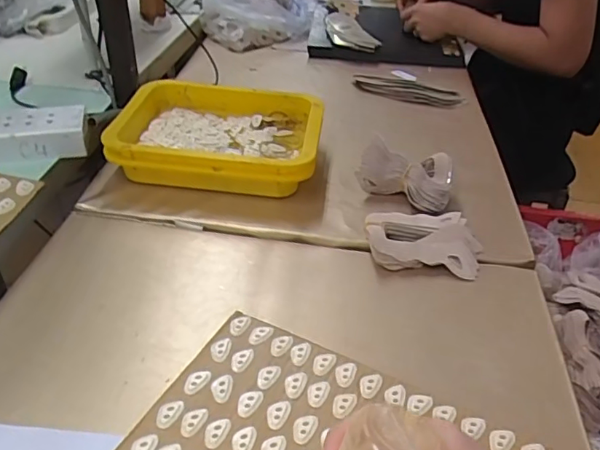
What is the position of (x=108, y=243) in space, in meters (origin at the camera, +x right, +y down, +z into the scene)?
(-0.205, 0.020, 0.582)

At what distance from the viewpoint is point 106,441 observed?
0.40 m

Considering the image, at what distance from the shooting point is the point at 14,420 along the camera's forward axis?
16.36 inches

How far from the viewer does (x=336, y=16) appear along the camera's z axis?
118.4 centimetres

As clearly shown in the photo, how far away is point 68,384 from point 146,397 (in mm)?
69

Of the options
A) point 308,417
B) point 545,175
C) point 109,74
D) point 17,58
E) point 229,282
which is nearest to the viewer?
point 308,417

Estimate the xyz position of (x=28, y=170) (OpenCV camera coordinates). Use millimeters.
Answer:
(-327, -66, 653)

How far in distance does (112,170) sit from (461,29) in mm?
750

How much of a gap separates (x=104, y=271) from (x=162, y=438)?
8.14 inches

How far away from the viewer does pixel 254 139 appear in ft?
2.38

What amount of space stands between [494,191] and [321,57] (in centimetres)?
50.5

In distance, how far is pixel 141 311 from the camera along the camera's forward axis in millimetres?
510

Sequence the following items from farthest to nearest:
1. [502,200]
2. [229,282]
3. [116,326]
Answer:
[502,200] → [229,282] → [116,326]

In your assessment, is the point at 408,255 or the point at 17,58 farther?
the point at 17,58

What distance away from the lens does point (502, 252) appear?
598 millimetres

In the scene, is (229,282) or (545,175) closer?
(229,282)

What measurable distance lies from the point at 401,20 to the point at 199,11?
424 millimetres

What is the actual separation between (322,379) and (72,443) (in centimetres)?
19.8

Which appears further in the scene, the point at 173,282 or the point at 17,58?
the point at 17,58

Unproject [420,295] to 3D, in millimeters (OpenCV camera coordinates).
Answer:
(121, 71, 543)

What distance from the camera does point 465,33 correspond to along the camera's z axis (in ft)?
3.46

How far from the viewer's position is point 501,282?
0.57 meters

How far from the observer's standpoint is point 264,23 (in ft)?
3.69
